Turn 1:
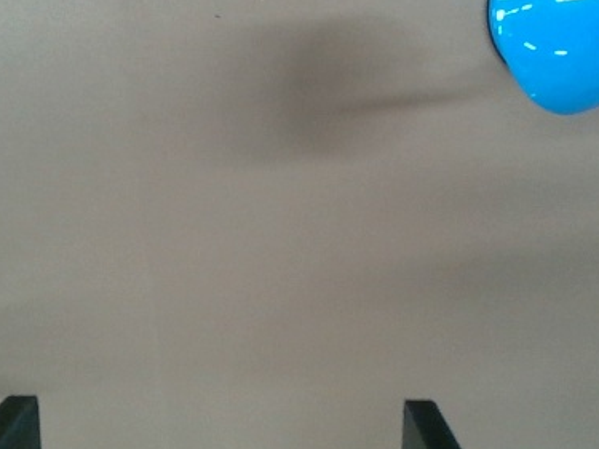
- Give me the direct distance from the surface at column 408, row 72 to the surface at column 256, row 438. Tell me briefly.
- About 39 cm apart.
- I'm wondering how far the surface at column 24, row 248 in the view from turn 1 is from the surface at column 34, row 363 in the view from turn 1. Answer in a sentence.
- The distance is about 12 cm.
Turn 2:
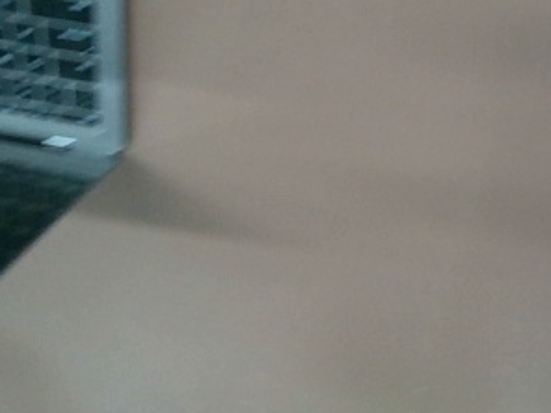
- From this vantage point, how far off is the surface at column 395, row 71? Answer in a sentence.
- I'd estimate 44 cm.
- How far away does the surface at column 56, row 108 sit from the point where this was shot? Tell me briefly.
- Estimated at 48 cm.
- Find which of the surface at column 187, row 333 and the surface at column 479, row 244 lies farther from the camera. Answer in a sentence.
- It's the surface at column 187, row 333.
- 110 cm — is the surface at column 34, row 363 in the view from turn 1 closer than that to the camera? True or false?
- True.
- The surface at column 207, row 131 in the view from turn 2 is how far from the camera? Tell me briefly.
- Looks like 48 cm.
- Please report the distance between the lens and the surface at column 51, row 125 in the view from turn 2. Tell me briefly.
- Depth: 49 cm.
